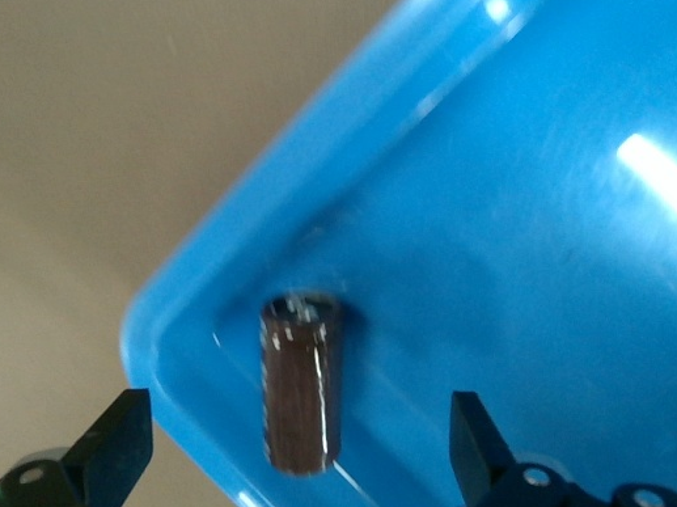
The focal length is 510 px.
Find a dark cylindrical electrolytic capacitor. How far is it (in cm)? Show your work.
Position in the image: (299, 385)
Edge pixels: (303, 292), (303, 476)
Size in pixels = 476 - 292 = 184 px
True size ≈ 6.2 cm
Depth = focal length · true size / size in pixels = 510 · 6.2 / 184 = 17.2 cm
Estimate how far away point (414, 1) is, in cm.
12.8
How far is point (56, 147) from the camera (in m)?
0.20
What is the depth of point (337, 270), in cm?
18.3
